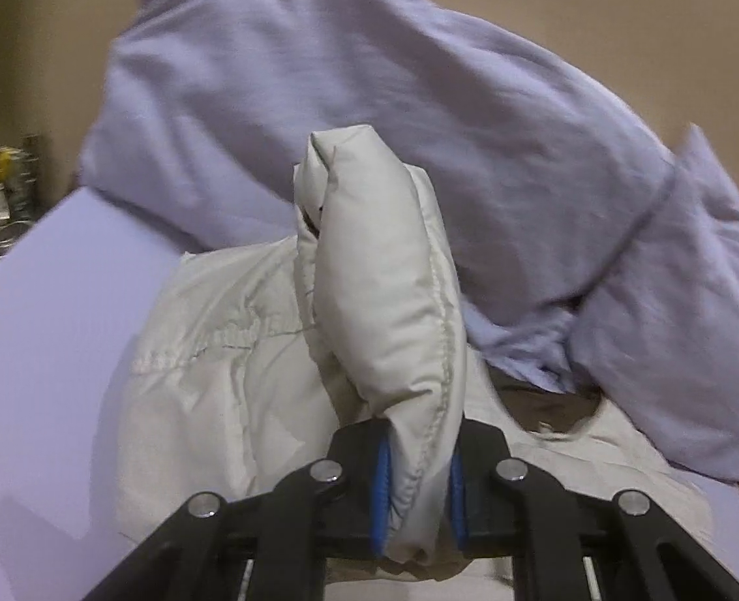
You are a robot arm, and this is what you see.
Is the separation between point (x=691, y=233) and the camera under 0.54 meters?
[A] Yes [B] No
[A]
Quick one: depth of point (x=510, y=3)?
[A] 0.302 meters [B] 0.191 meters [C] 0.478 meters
[A]
